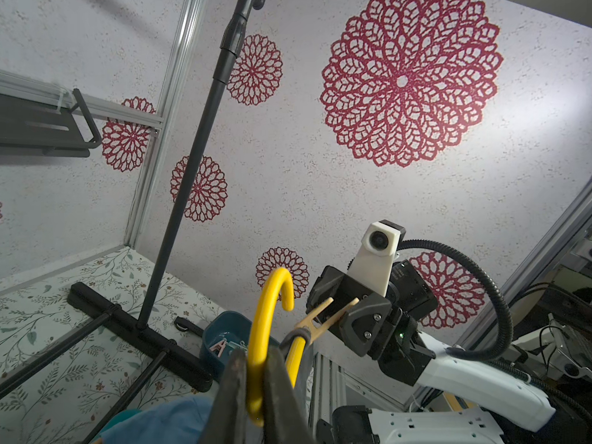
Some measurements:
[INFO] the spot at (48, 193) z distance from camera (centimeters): 47.1
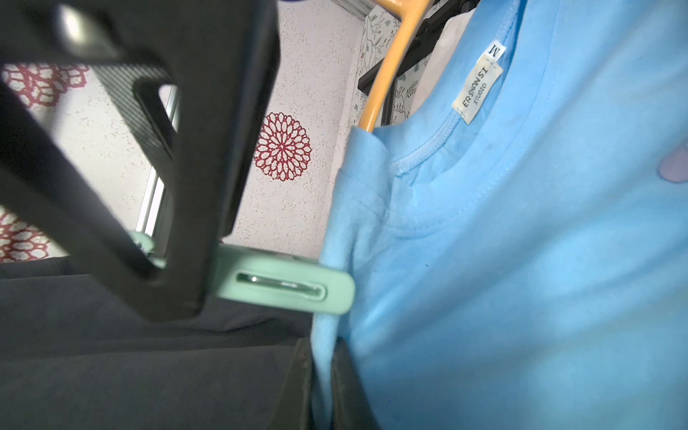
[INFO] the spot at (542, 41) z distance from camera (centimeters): 10.9
